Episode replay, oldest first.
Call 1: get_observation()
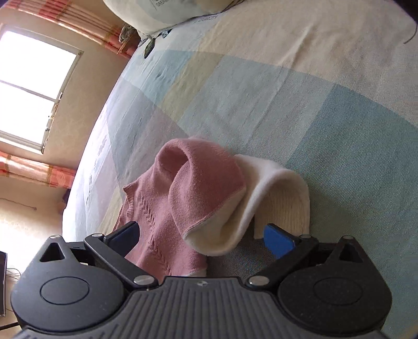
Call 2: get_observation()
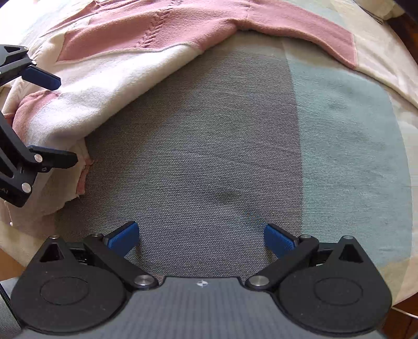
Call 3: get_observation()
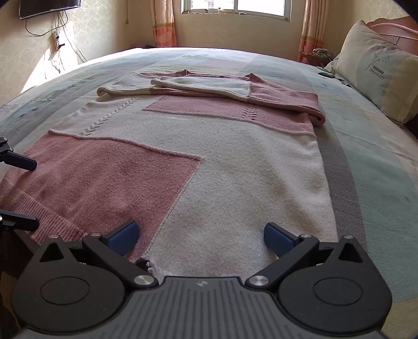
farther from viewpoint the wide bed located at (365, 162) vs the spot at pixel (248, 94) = spot at pixel (248, 94)
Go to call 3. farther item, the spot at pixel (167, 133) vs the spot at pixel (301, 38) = spot at pixel (301, 38)
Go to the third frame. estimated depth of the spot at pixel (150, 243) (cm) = 13.2
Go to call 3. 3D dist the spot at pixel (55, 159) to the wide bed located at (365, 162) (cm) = 44.7
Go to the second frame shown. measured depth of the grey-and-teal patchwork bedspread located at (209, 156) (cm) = 16.4
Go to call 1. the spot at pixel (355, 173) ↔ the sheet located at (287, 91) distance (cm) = 12.9
